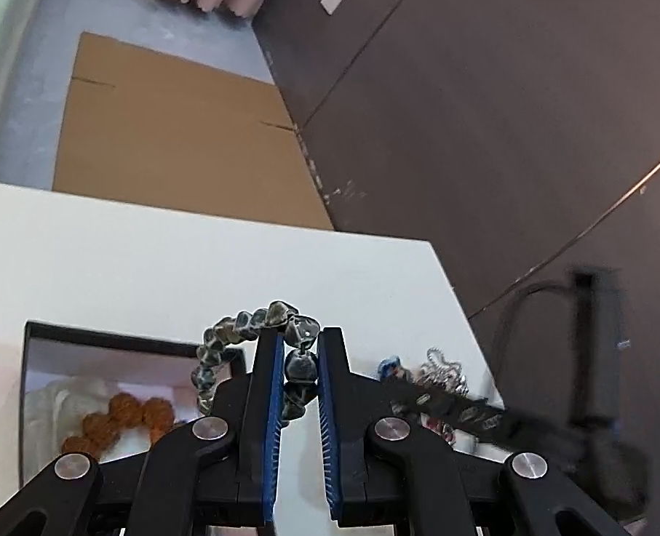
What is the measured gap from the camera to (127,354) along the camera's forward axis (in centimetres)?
18.0

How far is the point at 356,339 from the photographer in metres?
0.337

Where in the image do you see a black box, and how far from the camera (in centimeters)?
(90, 338), 16.8 centimeters

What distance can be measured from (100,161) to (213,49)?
2.349 ft

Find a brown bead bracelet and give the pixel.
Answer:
(119,414)

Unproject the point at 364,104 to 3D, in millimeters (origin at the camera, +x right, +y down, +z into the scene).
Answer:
(91, -404, 1061)

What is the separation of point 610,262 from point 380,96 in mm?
661

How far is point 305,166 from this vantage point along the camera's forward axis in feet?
3.976

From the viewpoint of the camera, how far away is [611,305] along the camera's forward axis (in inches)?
7.89

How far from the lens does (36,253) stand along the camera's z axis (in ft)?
0.721

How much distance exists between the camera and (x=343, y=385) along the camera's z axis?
0.099 meters

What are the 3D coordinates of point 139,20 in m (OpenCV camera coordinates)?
(-0.600, -0.781, 1.171)

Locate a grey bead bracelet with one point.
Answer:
(236, 327)

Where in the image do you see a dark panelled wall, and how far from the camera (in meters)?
(549, 47), 0.685 meters

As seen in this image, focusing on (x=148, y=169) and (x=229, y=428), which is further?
(x=148, y=169)

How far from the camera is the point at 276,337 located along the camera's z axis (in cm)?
11.6

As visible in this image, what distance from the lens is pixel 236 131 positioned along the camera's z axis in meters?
1.129

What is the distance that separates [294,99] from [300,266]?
1.084m

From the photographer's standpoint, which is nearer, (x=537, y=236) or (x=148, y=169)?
(x=537, y=236)

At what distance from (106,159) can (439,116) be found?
2.312ft

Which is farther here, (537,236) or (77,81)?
(77,81)
